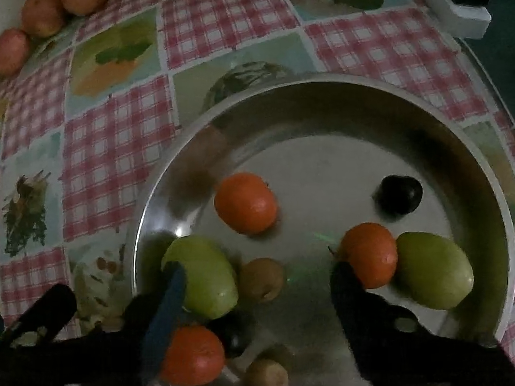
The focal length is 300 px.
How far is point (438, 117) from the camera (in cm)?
15.4
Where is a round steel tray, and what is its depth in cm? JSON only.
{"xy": [322, 139], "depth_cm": 19.4}
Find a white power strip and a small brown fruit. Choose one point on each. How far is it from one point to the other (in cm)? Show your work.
White power strip: pixel (464, 21), depth ~ 18.4 cm
Small brown fruit: pixel (261, 278), depth ~ 15.7 cm
Gap in the image plane ~ 27.3 cm
Depth gap = 18.4 - 15.7 = 2.7 cm
Straight-line distance = sqrt(gap in the image plane**2 + depth gap**2) = sqrt(27.3**2 + 2.7**2) = 27.4 cm
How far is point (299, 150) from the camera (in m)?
0.196
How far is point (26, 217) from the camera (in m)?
0.233
